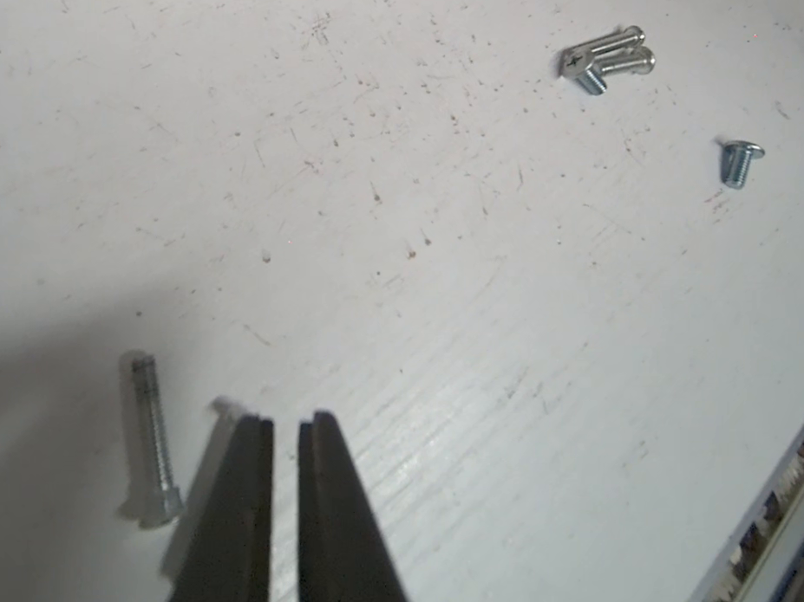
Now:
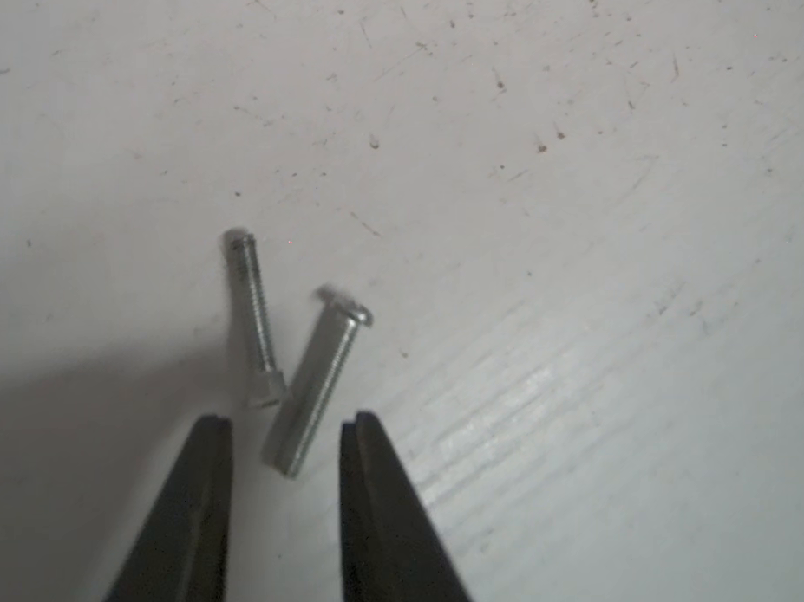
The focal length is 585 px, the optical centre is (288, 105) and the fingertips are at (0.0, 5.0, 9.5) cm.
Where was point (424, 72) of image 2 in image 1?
[311, 188]
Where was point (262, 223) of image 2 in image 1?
[162, 340]
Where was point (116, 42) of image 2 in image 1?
[22, 169]
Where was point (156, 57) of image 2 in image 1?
[62, 182]
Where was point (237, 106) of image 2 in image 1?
[139, 227]
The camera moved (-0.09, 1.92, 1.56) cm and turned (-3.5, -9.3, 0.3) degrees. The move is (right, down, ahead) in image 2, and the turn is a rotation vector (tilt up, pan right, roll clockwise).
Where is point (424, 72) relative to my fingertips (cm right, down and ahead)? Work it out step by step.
Same point in image 1: (311, 188)
Lens distortion: small, but non-square pixels can throw off triangulation
Depth by eye ≈ 14.5 cm
Right of the camera = (x − centre x) × depth ÷ focal length = (424 − 288) × 14.5 ÷ 585 = 3.4 cm
Down from the camera = (y − centre y) × depth ÷ focal length = (72 − 105) × 14.5 ÷ 585 = -0.8 cm
From the fingertips = (right, down, depth) − fingertips = (3.4, -0.8, 14.5) − (0.0, 5.0, 9.5) = (3.4, -5.8, 5.0) cm
Is that point where the fingertips would close? no
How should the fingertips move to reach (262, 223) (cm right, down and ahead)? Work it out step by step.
Same point in image 1: (162, 340)
Lens distortion: small, but non-square pixels can throw off triangulation
Depth by eye ≈ 12.9 cm
Right of the camera ≈ -0.6 cm
Down from the camera ≈ 2.4 cm
From the fingertips = (right, down, depth) − fingertips = (-0.6, 2.4, 12.9) − (0.0, 5.0, 9.5) = (-0.6, -2.6, 3.4) cm
Is that point where the fingertips would close? no
